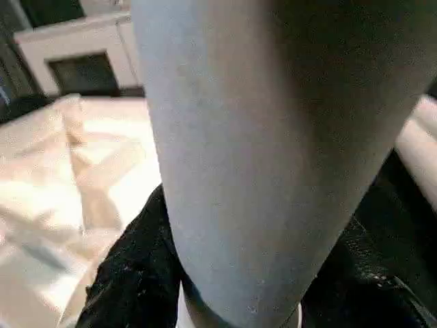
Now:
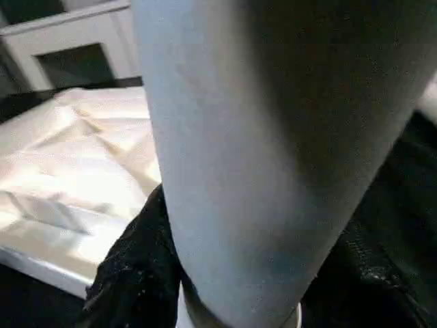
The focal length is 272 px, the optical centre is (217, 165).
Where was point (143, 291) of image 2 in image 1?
on the gripper
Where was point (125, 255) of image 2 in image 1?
on the gripper
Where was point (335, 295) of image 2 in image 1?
on the gripper
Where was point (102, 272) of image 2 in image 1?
on the gripper
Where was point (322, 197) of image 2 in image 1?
on the gripper
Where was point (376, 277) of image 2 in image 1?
on the gripper
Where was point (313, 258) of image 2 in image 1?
on the gripper
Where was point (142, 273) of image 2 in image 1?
on the gripper
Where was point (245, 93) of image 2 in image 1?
out of view
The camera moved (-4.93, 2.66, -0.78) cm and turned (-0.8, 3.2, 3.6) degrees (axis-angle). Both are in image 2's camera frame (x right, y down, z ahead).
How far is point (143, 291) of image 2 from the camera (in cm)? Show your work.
In image 1: it moves with the camera, so can't triangulate
Depth ≈ 6.3 cm
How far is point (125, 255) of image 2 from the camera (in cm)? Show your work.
In image 1: it moves with the camera, so can't triangulate
Depth ≈ 6.9 cm
